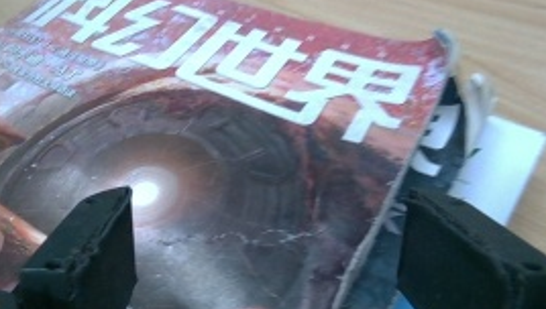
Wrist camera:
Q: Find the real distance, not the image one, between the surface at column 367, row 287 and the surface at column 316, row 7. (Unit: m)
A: 0.174 m
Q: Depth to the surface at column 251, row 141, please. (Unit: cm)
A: Close to 14.6 cm.
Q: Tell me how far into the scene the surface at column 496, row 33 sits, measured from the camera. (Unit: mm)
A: Around 234 mm.
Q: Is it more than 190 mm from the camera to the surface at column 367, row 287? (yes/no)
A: No
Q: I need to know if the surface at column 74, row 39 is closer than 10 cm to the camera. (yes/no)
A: No
